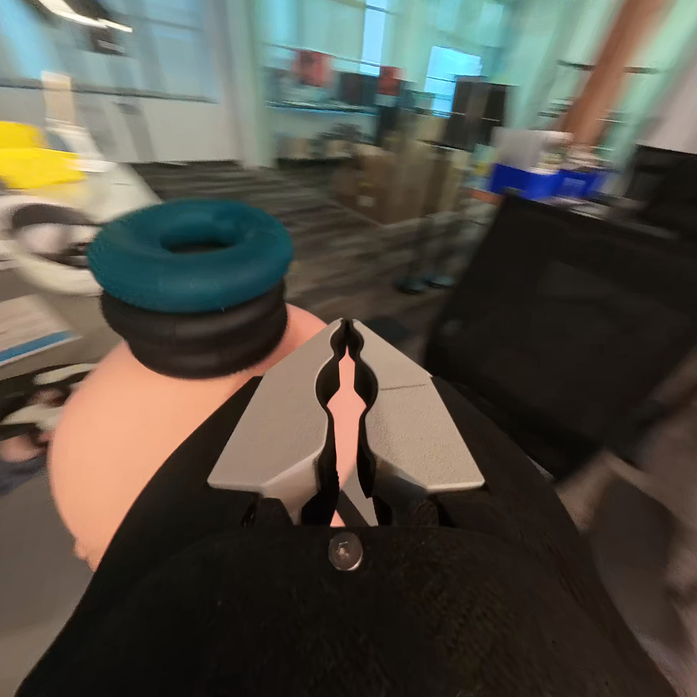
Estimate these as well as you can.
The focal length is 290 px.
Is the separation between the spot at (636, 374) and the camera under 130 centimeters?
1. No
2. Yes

2

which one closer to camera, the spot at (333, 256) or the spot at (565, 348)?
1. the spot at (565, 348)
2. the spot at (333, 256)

1

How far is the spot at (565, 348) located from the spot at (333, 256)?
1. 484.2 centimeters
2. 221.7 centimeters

2

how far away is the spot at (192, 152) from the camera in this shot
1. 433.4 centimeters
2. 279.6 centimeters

1

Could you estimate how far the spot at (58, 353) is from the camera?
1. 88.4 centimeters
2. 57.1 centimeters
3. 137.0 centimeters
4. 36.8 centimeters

2

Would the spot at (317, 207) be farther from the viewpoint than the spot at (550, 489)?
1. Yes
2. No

1

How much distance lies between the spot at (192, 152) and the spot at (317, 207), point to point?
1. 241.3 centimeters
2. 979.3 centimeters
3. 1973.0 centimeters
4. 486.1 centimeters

1

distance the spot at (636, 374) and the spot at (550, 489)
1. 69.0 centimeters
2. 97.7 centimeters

1

